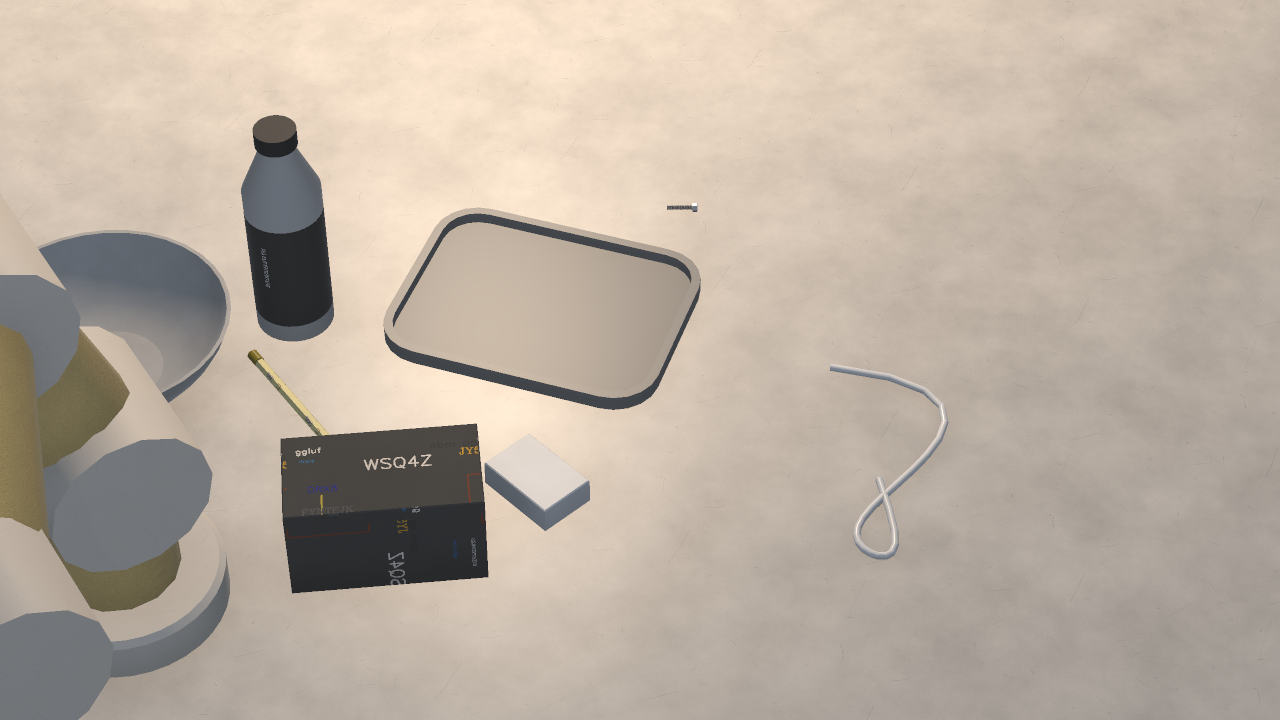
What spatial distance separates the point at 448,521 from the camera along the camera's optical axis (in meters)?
1.732

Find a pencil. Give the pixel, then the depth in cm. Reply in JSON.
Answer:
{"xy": [286, 393], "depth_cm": 188.7}

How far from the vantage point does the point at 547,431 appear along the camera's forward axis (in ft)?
6.142

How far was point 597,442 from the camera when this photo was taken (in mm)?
1865

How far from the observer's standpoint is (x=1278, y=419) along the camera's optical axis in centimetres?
188.6

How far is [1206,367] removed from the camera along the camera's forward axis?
1922mm

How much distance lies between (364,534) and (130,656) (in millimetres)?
167

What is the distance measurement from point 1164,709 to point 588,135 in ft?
2.227

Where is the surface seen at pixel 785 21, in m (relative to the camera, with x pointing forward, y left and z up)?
(2.209, -0.120, 0.280)

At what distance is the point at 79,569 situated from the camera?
5.523ft

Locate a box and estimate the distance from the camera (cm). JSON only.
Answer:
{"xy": [383, 508], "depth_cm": 171.9}

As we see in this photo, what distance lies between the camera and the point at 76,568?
1.684 m

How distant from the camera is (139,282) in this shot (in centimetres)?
194.3

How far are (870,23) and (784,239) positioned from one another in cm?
27.9

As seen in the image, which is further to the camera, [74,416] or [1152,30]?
[1152,30]

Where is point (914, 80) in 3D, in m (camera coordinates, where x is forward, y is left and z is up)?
(2.154, -0.221, 0.226)

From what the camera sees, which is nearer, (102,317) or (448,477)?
(448,477)

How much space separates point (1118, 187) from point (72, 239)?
2.599ft

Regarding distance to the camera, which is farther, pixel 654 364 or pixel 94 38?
pixel 94 38
